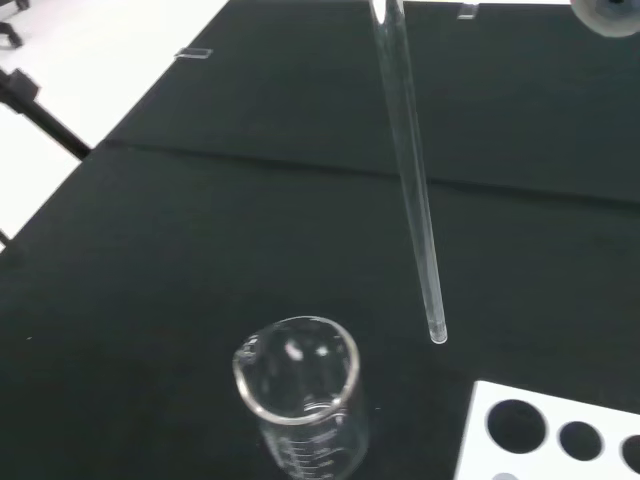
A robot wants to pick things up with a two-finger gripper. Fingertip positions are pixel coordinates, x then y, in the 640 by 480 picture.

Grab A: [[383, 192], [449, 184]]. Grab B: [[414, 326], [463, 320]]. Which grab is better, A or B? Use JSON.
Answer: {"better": "A", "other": "off_balance"}

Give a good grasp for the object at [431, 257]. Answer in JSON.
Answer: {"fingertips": [[403, 264], [448, 258]]}

